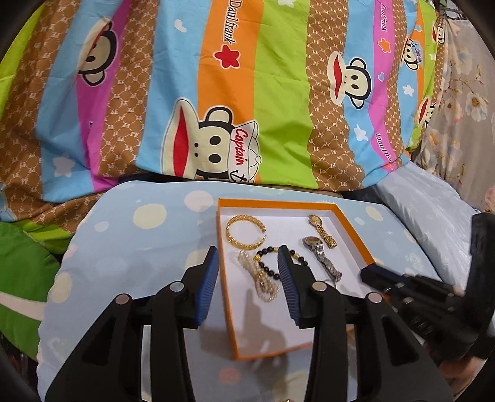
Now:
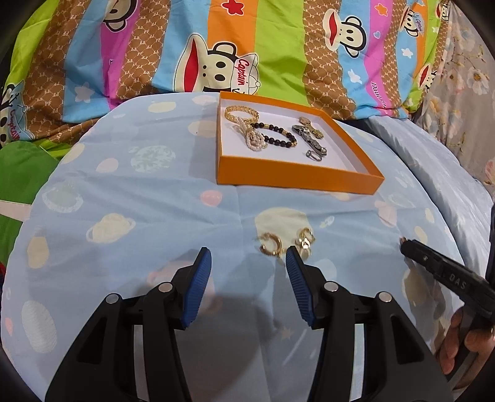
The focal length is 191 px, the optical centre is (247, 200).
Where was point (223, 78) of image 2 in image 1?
[218, 158]
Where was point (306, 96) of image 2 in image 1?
[311, 168]
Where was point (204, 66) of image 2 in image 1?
[196, 144]
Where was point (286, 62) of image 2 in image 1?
[291, 129]
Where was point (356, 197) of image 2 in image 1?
hidden
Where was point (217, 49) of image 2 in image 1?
[210, 118]
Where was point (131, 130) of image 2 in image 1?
[119, 265]
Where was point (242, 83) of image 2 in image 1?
[241, 161]
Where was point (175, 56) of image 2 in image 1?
[161, 127]
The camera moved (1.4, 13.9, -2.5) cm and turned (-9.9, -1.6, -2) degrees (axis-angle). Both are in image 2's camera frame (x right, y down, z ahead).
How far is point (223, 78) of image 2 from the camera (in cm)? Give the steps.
In image 1: (218, 158)
Lens distortion: too large to triangulate
Depth by eye ~ 38.0 cm
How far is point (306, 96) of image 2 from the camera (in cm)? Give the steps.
In image 1: (311, 168)
Lens distortion: too large to triangulate
Depth by eye ~ 45.8 cm
